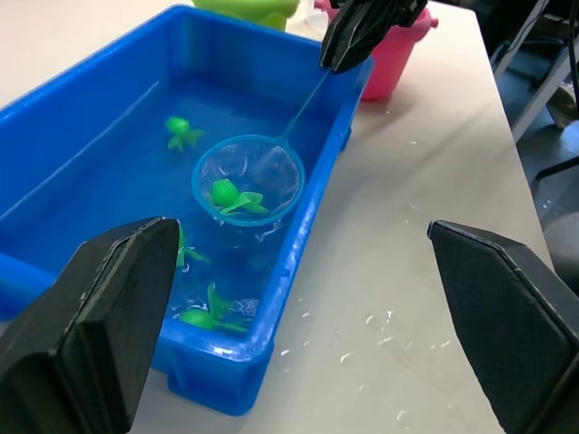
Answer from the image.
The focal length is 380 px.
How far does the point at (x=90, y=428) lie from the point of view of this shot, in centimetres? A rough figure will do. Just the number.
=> 6
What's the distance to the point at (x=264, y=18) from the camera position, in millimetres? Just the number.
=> 371
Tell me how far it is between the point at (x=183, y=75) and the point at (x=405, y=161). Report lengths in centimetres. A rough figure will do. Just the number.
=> 24
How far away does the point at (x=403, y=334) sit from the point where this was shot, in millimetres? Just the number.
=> 256
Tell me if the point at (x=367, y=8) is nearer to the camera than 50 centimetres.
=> yes
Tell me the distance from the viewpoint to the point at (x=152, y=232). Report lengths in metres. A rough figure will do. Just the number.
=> 0.08
